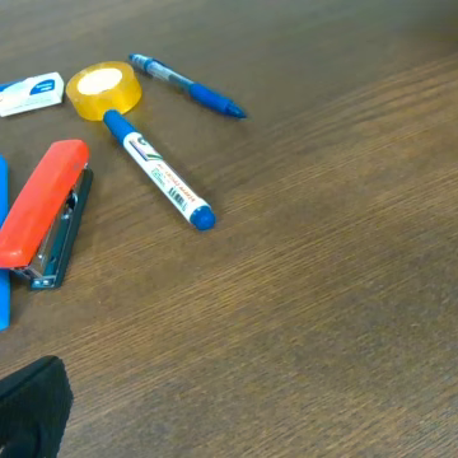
If this photo were mirrored by mistake, on which side of the yellow tape roll seen at column 103, row 88 would the blue-capped marker seen at column 194, row 209 appear, left or right? left
To guard the blue pen seen at column 208, row 97 against a sideways collision with the yellow tape roll seen at column 103, row 88, on which side of the blue pen seen at column 208, row 97 should a bumper go, left or right? left
A scanner reads this picture one horizontal line at a time, beginning with the top line. Which of the blue-capped marker seen at column 194, row 209 or the yellow tape roll seen at column 103, row 88 does it reach first? the yellow tape roll
Does a band rising from the image's bottom edge touch the blue-capped marker seen at column 194, row 209 before it touches the yellow tape roll seen at column 103, row 88? yes
